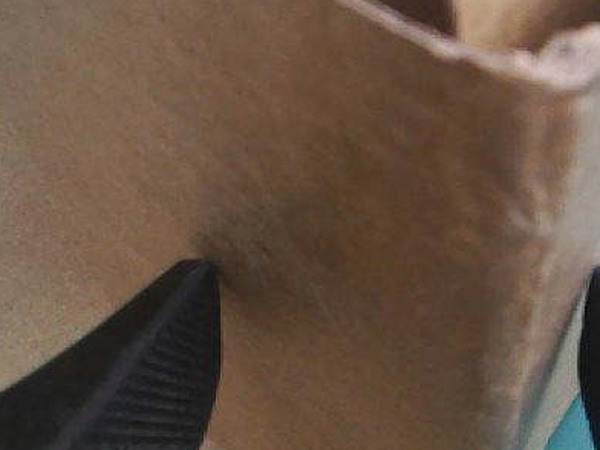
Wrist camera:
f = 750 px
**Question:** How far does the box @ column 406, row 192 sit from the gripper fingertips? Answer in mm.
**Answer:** Distance is 53 mm.

